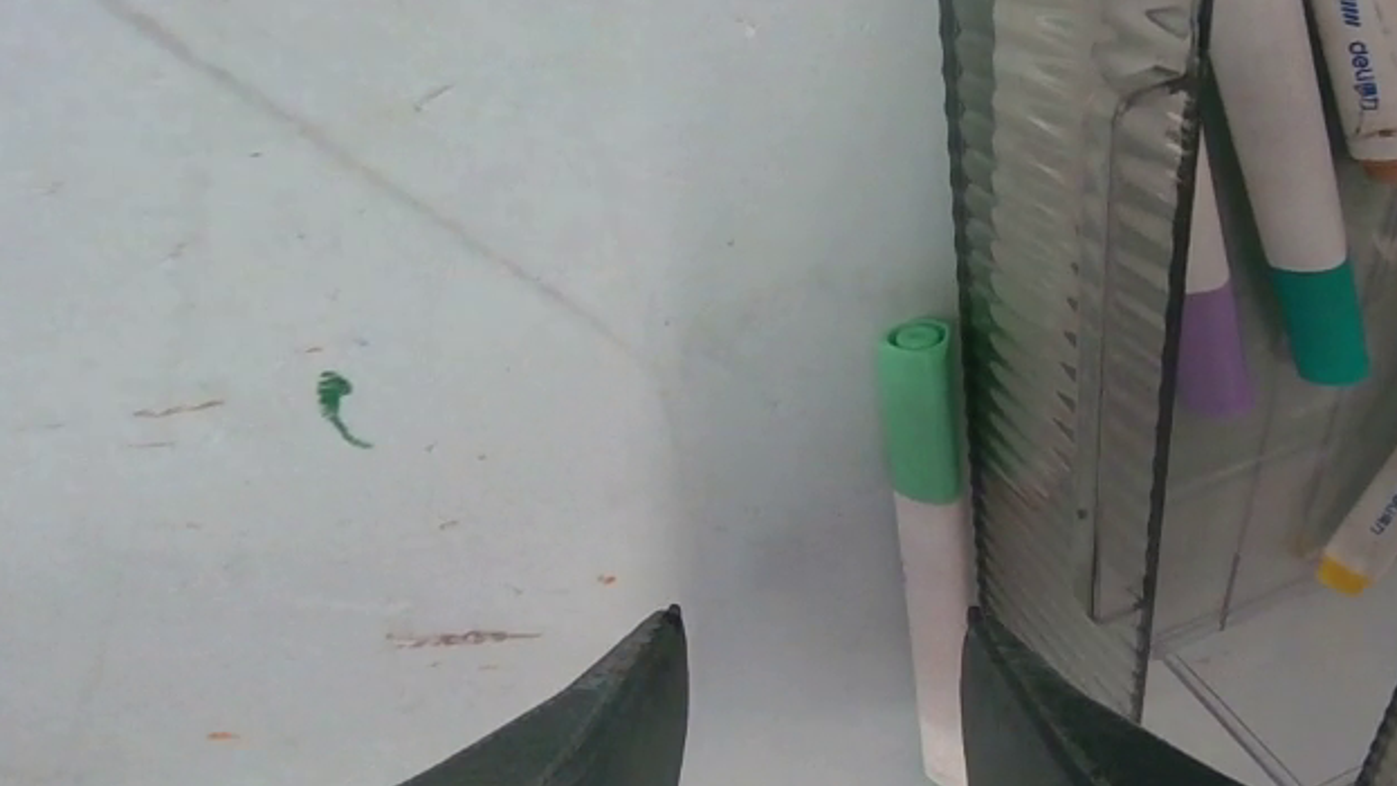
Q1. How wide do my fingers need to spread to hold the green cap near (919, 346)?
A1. Just about 1.2 cm.

